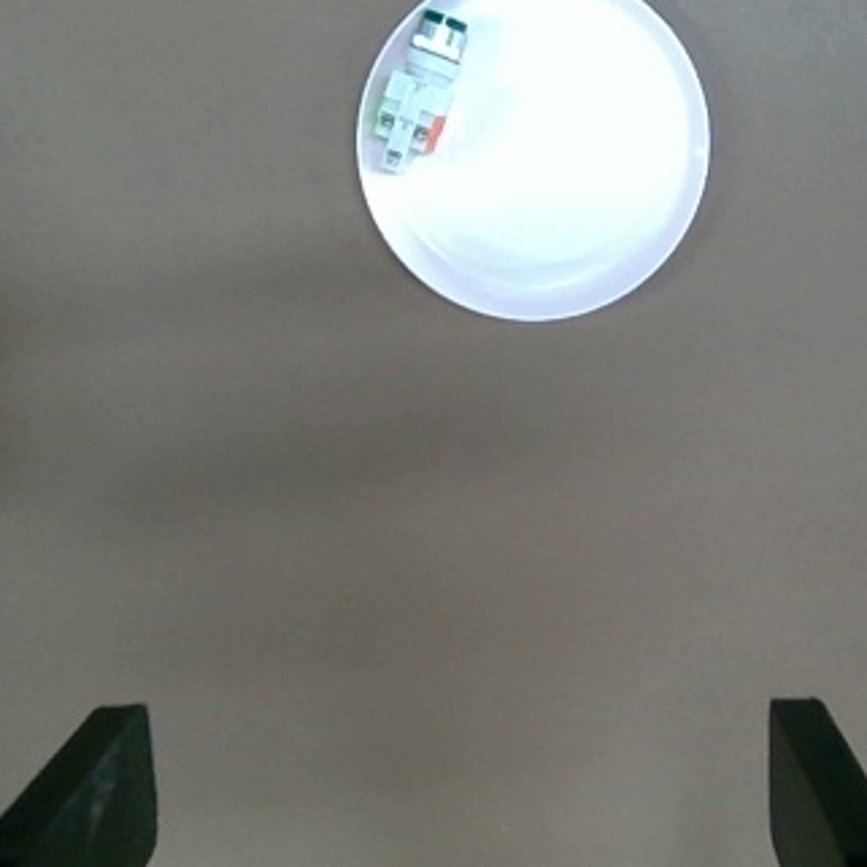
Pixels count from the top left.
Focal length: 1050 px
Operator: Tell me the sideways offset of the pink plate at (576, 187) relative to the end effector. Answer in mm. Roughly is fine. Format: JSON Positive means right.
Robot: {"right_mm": 40}
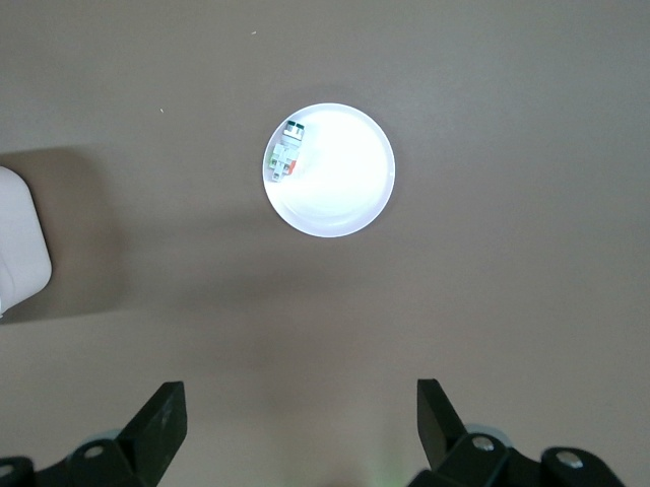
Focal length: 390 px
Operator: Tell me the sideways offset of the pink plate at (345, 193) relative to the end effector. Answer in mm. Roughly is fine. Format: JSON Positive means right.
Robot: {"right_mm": 41}
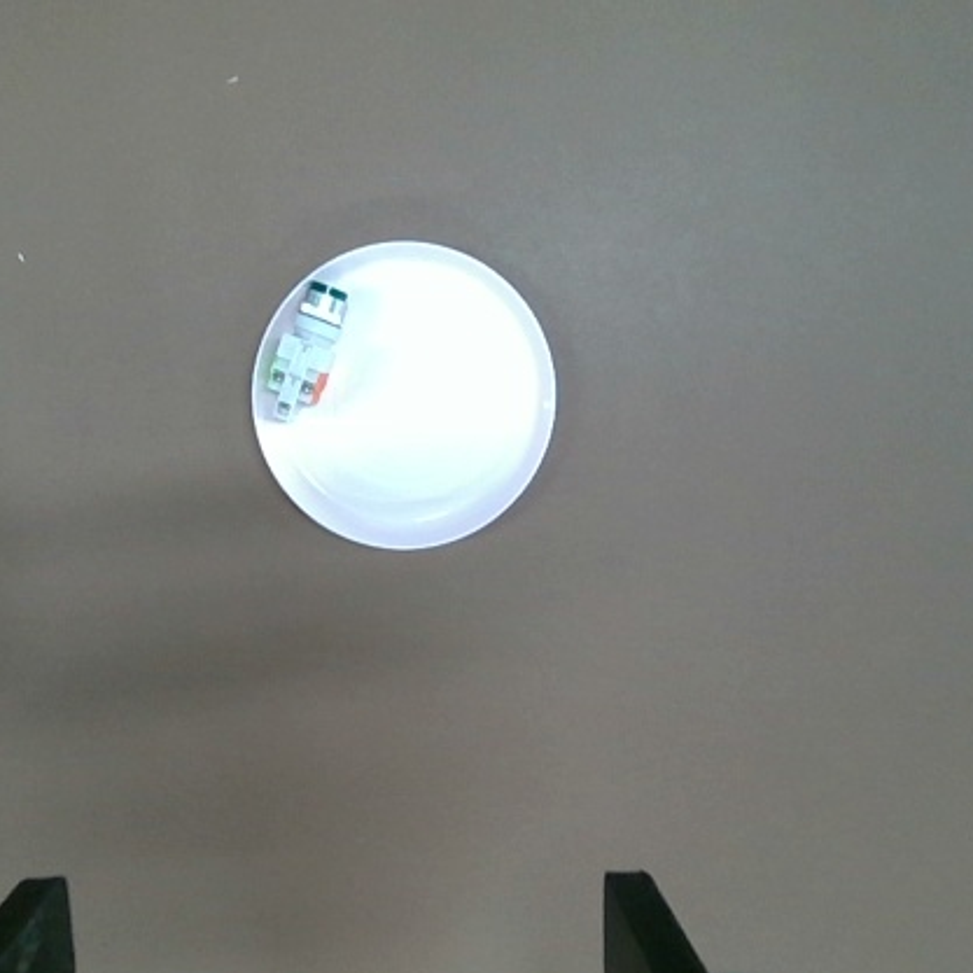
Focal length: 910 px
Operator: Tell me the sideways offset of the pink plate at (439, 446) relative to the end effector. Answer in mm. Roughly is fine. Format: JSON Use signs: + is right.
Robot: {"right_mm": 41}
